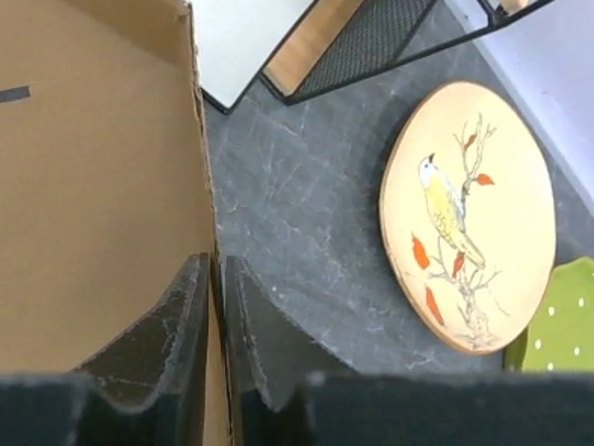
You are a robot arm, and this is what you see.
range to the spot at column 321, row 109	0.408 metres
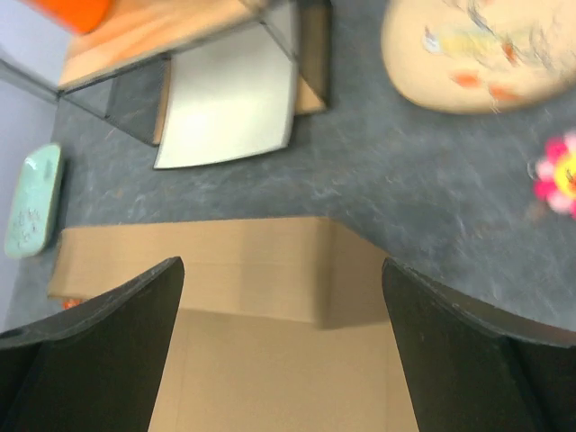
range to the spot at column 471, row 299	0.097 metres
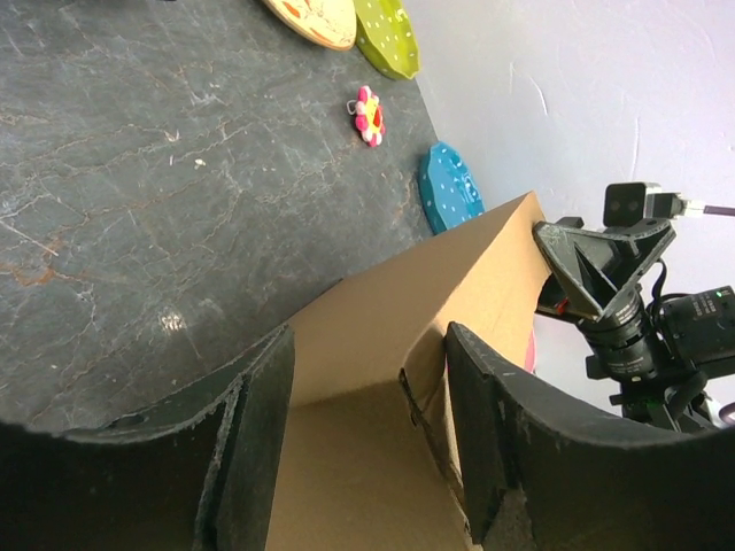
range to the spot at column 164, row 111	0.307 metres
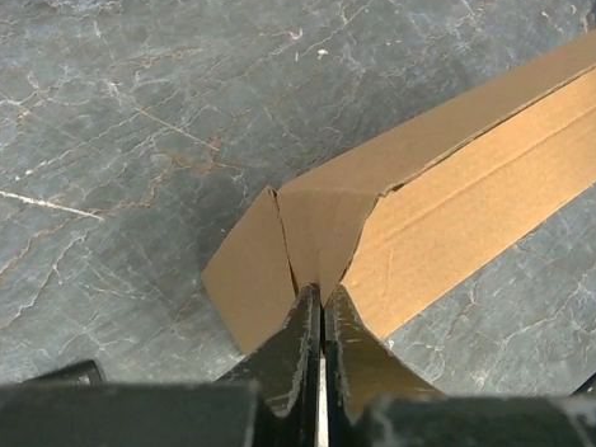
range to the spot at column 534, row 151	0.203 metres
